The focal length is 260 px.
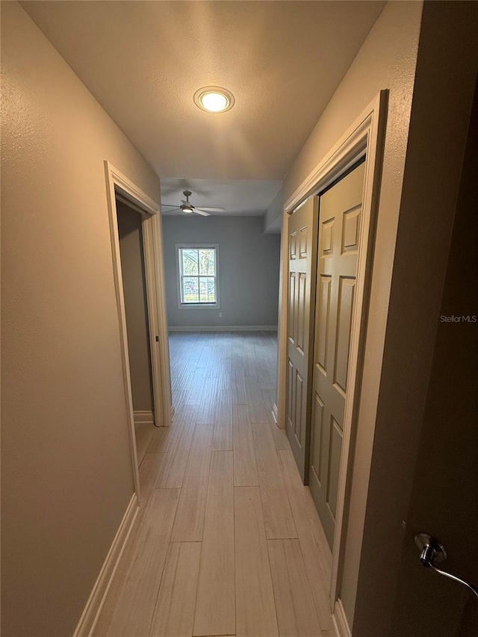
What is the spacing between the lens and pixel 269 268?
6.48 metres

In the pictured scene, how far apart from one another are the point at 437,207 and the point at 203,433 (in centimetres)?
253

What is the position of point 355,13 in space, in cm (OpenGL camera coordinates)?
(36, 95, -80)

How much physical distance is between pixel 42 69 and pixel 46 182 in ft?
1.22

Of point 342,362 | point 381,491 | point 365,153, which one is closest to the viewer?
point 381,491

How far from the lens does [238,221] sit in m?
6.22

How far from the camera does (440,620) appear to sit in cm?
65

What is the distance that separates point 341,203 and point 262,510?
76.2 inches

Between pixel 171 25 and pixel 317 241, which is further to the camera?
pixel 317 241

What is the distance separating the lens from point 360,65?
0.93m

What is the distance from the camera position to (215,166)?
2.09m

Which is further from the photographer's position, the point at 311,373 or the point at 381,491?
the point at 311,373

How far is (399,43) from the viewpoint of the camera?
71 cm

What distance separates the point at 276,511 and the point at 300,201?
215cm

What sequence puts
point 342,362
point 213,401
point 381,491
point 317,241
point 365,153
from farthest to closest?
point 213,401 > point 317,241 > point 342,362 > point 365,153 > point 381,491

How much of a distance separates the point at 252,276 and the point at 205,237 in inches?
59.9

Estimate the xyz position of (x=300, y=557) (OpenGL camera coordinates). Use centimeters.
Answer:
(35, -134, -144)

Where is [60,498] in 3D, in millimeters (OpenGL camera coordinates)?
(-677, -684, -975)

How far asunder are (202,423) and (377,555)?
211 cm

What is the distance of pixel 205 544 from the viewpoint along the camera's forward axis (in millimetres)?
1513

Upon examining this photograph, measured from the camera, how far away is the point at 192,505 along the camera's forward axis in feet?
5.81

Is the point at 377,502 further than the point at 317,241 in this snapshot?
No

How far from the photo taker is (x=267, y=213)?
18.2 ft
